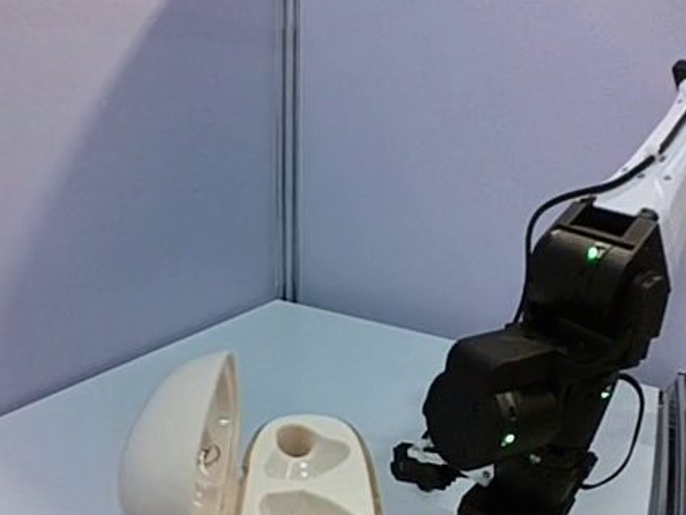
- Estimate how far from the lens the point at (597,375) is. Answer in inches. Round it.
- The camera is 12 inches from the point at (597,375).
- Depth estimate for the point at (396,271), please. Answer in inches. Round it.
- It's 39 inches away.
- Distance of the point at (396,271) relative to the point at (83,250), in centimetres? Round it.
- Best guess: 53 centimetres.
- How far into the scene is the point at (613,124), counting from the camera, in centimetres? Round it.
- It's 75 centimetres away.
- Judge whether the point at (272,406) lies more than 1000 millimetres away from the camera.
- no
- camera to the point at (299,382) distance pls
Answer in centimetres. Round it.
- It's about 73 centimetres away.
